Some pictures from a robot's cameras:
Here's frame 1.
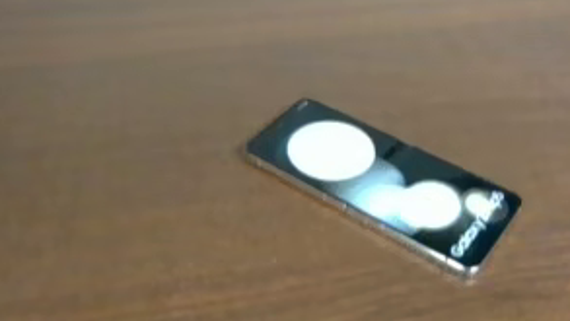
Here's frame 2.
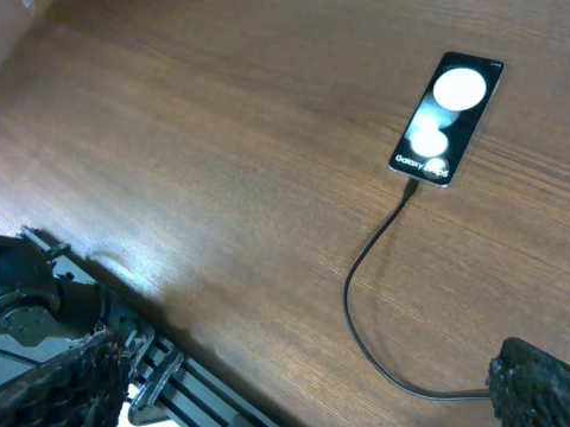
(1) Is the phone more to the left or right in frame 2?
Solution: right
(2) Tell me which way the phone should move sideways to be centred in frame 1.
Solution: left
